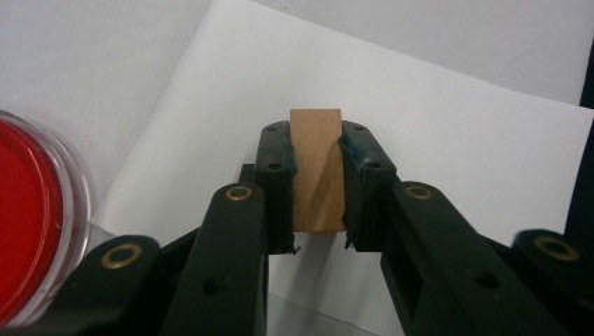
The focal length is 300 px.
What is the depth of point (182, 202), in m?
0.105
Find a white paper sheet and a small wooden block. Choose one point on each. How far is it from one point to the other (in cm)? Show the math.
White paper sheet: at (488, 142), depth ≈ 11.0 cm
Small wooden block: at (315, 123), depth ≈ 9.8 cm
Offset in the image plane ≈ 6.4 cm
Depth offset = 11.0 − 9.8 = 1.2 cm
Distance = √(offset in the image plane² + depth offset²) = √(6.4² + 1.2²) = 6.5 cm
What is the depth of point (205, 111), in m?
0.112
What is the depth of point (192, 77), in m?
0.114
